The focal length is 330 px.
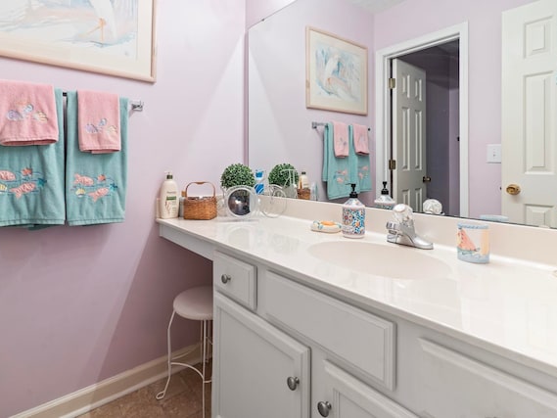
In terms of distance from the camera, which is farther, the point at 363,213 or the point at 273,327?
the point at 363,213

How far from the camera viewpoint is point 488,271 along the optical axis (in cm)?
83

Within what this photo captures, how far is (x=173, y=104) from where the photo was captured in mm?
1645

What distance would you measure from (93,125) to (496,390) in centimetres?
149

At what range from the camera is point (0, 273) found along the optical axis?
125cm

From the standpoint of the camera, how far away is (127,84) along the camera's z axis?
59.1 inches

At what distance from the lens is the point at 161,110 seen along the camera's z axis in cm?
161

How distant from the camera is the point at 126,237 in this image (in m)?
1.54

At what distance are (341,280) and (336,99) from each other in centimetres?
102

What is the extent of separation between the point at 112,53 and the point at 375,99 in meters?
1.16

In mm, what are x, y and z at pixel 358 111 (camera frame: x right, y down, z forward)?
(336, -412, 1402)

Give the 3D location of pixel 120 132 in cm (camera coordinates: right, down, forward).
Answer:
(-69, -33, 141)

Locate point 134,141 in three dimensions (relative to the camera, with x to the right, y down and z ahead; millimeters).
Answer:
(-677, -317, 1526)

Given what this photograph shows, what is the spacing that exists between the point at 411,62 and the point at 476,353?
1042 mm

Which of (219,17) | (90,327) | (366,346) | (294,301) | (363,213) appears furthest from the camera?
(219,17)

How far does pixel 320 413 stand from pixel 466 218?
724 mm

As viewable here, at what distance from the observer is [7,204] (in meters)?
1.16

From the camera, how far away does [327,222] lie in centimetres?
137

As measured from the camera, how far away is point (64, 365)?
4.62 feet

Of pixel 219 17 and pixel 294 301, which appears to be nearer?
pixel 294 301

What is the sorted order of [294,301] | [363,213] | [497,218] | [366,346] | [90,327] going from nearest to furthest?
[366,346], [294,301], [497,218], [363,213], [90,327]

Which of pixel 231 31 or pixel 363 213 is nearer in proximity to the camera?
pixel 363 213

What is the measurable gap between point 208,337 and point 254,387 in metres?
0.82
